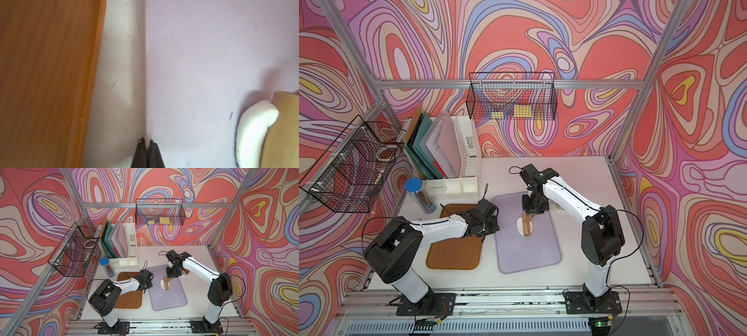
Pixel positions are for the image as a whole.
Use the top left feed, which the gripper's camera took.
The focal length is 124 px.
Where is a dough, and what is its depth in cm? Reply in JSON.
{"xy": [251, 139], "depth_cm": 12.5}
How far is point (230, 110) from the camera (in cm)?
12.0
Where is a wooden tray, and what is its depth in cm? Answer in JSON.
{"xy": [26, 67], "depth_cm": 6.9}
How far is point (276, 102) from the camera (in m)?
0.12
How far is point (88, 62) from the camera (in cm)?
7.9
